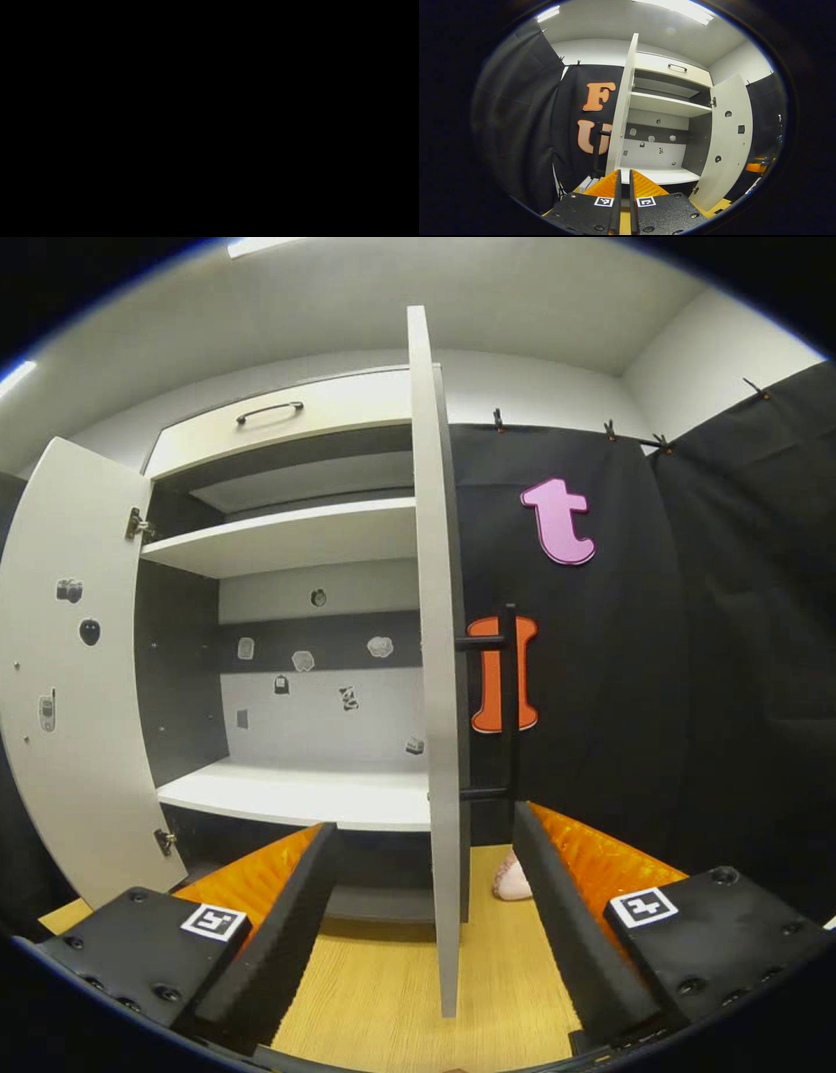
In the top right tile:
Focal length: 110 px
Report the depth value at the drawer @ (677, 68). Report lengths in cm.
45.5cm
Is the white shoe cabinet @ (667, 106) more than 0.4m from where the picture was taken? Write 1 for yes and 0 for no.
1
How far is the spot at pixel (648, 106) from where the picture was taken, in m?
0.573m
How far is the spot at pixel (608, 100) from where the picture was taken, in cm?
88.6cm
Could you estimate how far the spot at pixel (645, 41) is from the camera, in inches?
49.7in
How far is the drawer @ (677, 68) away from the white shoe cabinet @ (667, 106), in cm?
23.8cm
